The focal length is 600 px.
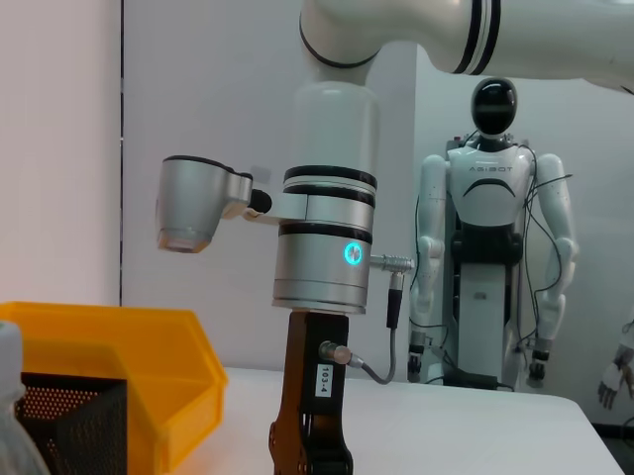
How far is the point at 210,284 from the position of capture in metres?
0.807

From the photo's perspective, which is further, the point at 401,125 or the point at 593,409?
the point at 593,409

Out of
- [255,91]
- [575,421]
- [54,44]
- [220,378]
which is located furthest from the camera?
[255,91]

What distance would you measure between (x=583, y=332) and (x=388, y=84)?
79.50 inches

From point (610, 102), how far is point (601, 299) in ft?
2.515

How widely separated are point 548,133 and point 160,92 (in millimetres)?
1963

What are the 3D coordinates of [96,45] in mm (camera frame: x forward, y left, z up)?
(769, 269, 247)

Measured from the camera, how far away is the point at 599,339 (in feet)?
7.912

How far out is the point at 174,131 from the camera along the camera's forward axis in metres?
0.811

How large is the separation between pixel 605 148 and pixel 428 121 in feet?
2.242

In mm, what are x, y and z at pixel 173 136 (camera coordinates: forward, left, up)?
(811, 182, 139)

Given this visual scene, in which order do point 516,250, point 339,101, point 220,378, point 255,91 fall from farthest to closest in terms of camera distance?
1. point 516,250
2. point 255,91
3. point 220,378
4. point 339,101

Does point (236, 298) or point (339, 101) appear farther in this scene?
point (236, 298)

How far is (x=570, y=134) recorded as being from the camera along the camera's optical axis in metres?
2.381

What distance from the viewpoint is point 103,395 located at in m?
0.324

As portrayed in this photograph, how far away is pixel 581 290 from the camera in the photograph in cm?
241.5

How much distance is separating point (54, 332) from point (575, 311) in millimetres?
2288

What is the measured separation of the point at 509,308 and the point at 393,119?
5.721 feet

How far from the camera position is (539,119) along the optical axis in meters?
2.400

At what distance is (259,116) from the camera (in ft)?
2.580

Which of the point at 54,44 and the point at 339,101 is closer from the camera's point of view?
the point at 339,101

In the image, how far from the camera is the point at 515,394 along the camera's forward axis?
706 mm

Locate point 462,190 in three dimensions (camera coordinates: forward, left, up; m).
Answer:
(2.200, -0.552, 0.180)
